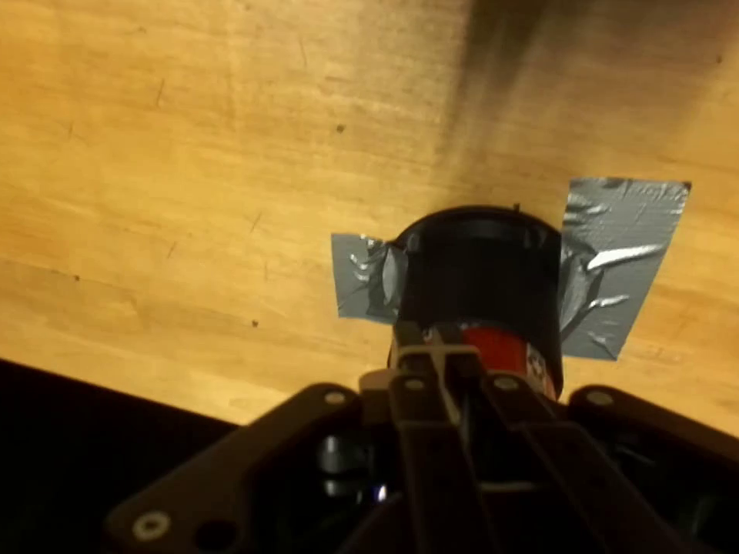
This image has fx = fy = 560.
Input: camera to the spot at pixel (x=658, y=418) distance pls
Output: 11.0 centimeters
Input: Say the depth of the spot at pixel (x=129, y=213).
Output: 34.6 centimeters
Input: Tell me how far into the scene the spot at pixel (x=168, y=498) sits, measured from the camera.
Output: 8.1 centimeters
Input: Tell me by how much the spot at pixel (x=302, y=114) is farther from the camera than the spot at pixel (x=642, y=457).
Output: 16.5 centimeters
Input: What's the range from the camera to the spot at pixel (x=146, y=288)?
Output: 40.0 centimeters
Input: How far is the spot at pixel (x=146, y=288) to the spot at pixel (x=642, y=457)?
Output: 36.2 centimeters
